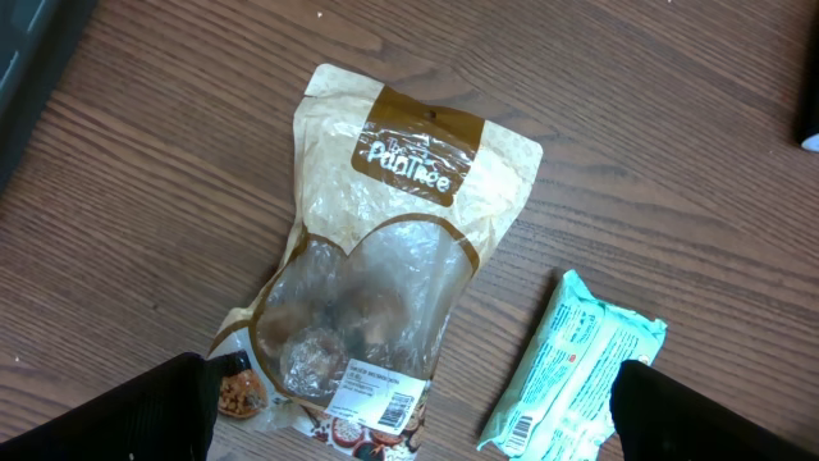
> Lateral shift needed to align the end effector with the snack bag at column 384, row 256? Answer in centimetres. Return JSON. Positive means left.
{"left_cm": 1.5}
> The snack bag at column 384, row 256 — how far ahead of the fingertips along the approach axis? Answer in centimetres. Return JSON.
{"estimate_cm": 14.3}
